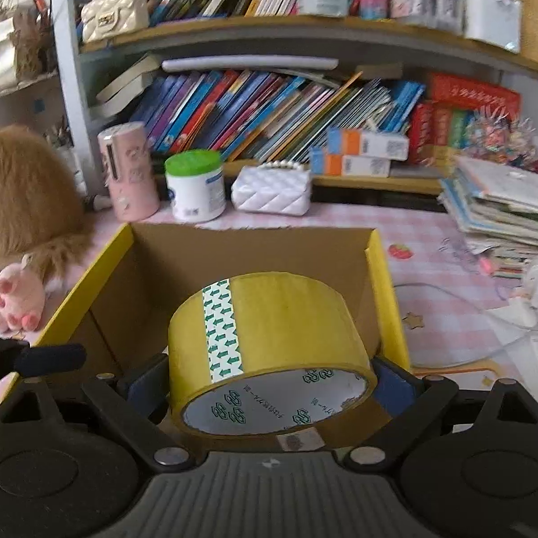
If this photo were converted to a disparity image with closer points shown lighter, which would be lighter, the pink plush toy or the yellow tape roll? -> The yellow tape roll.
I want a half-size crop that includes the pink plush toy. Which half do I discard, right or left? -> Right.
To centre the fluffy tan cat in view, should the wrist camera pan left or right? -> Left.
With one ping from a sonar on the camera, would it pick up the echo off the fluffy tan cat before the one off the yellow tape roll? -> No.
If the pink plush toy and the yellow tape roll swapped places, on which side of the pink plush toy would the yellow tape roll then be in the image, right or left? -> Left.
Suppose a pointer is wrongly resting on the fluffy tan cat instead of the yellow tape roll. To fix it, should it slide left or right in the picture? -> Right.
